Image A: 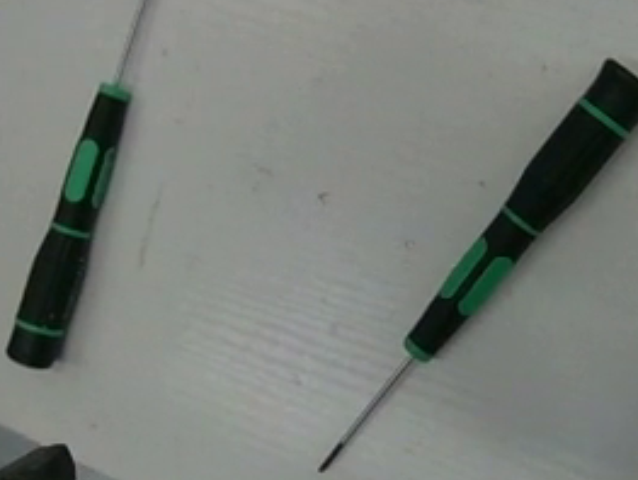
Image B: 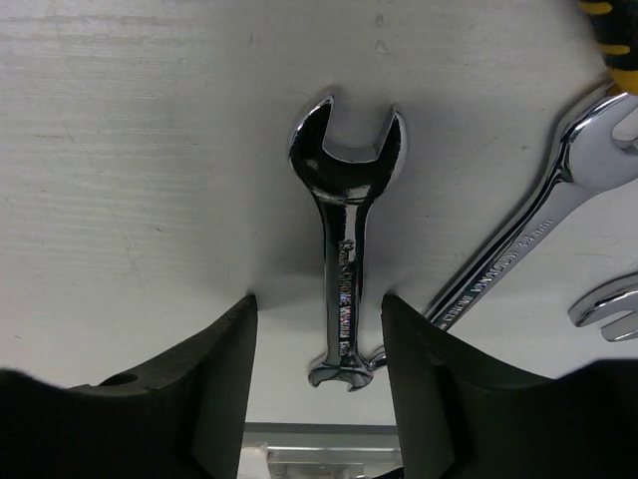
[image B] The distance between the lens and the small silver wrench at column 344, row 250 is 12.0 centimeters.
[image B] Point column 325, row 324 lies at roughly 15.8 centimeters from the camera.
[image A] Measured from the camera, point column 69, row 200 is 32.1 centimeters away.
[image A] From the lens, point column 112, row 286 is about 32.6 centimeters away.
